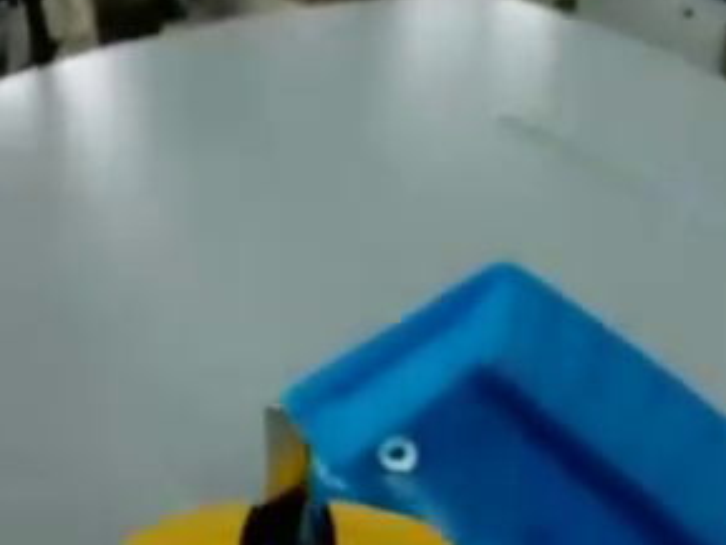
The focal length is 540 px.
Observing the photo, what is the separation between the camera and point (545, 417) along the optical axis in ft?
0.704

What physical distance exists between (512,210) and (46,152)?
36.5cm

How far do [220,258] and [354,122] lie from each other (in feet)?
0.666

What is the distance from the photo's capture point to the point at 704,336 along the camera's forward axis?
0.269 metres

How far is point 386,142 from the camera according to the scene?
1.355 feet

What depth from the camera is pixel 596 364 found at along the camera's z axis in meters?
0.193

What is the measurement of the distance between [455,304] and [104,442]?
0.152 m

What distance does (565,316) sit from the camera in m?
0.198

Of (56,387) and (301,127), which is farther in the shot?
(301,127)

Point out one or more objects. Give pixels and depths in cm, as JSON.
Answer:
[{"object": "small washer", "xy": [397, 452], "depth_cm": 19.5}, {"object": "container", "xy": [583, 493], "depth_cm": 19.1}]

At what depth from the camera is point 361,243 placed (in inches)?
12.25

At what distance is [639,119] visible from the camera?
1.676 feet

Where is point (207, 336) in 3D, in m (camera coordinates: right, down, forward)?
(-0.073, 0.031, 0.246)

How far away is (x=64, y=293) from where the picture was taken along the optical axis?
25.6cm

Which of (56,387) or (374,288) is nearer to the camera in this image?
(56,387)

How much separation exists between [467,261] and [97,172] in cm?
26.8

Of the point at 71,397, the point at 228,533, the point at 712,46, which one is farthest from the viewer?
the point at 712,46

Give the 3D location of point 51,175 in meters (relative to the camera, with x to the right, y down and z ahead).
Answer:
(-0.233, -0.072, 0.350)
